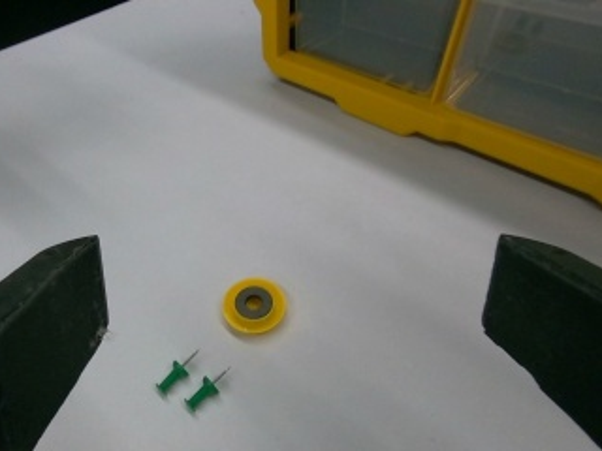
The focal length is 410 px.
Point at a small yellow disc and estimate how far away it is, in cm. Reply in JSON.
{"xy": [253, 305], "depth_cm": 19.1}
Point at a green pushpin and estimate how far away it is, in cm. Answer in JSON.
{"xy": [179, 373], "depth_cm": 17.1}
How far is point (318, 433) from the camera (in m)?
0.156
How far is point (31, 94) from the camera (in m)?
0.339
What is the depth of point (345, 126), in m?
0.287
